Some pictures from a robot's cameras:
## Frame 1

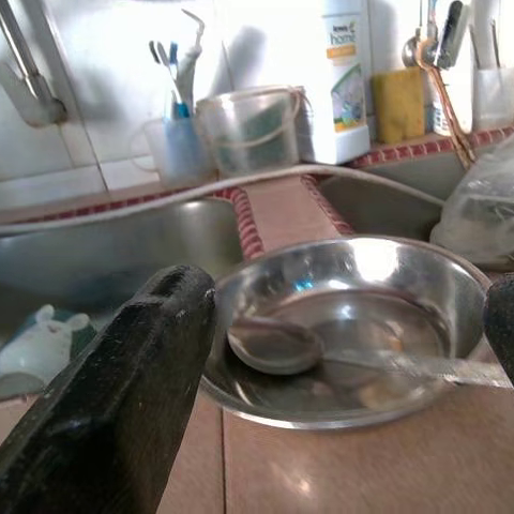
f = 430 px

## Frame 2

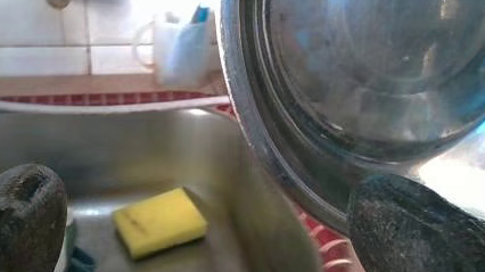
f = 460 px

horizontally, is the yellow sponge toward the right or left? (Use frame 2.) left
